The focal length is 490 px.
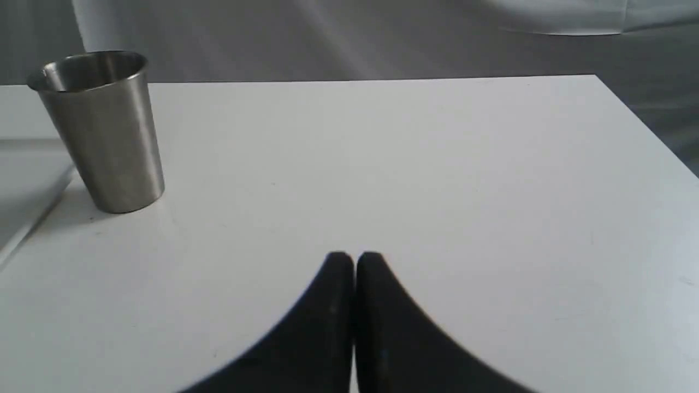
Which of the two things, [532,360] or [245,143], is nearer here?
[532,360]

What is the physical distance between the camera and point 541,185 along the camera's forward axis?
1.543 ft

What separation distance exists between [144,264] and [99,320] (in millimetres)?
56

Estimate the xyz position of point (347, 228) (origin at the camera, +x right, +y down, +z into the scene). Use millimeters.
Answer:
(-3, 37, 412)

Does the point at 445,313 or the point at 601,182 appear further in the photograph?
the point at 601,182

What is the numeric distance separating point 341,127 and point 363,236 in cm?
20.0

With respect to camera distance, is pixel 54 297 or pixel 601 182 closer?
pixel 54 297

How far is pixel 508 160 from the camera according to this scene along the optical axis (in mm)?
509

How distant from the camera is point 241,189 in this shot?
461 mm

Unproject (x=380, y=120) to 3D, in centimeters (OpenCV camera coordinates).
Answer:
(3.6, -7.7, 58.4)

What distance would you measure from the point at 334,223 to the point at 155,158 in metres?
0.17

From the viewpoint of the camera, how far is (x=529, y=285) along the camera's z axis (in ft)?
1.18

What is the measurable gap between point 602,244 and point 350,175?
8.99 inches

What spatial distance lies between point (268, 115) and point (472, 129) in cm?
24.2

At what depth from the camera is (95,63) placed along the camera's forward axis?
0.43 metres

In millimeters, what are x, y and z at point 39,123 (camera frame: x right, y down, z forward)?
(-362, -72, 572)

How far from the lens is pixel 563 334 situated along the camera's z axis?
1.059 feet

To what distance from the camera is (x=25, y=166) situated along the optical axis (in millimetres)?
492

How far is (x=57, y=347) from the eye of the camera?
12.19 inches

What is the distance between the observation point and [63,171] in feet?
1.59

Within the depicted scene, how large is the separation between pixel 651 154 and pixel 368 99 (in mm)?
326
